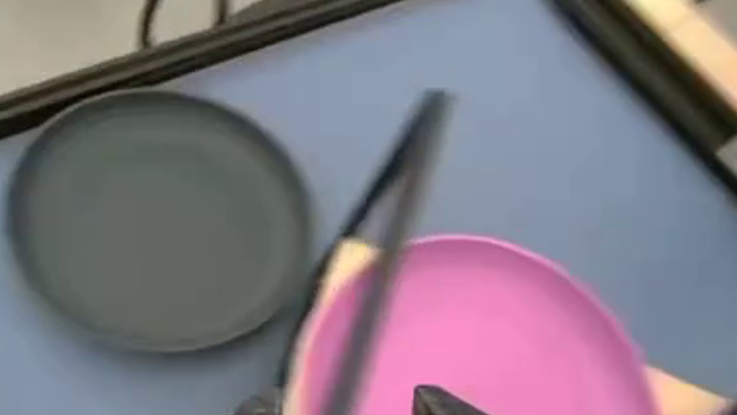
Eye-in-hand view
<question>Suppose the pink plate @ x=498, y=334 gets nudged to the left in the picture; would it end up more centred?</question>
<answer>yes</answer>
<question>To tow the pink plate @ x=498, y=334 toward the nearer side edge of the picture, do you pull it right?</question>
<answer>yes</answer>
